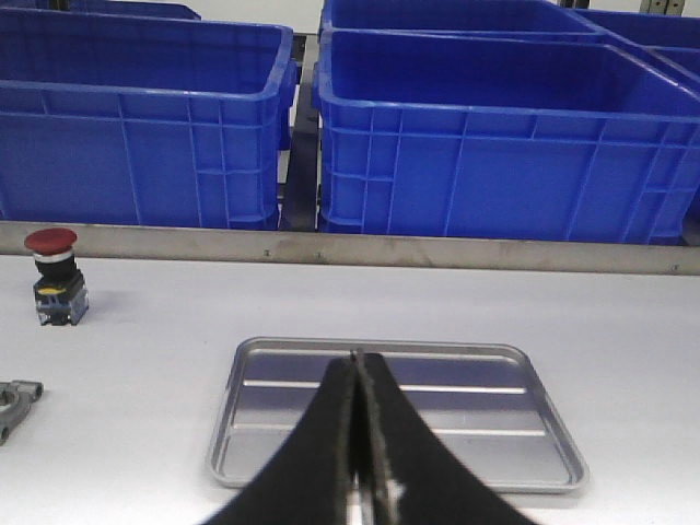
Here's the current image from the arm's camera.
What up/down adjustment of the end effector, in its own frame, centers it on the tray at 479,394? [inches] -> 7 in down
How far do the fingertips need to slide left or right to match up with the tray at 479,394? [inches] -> 4 in right
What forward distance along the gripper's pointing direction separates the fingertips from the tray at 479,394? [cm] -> 25 cm
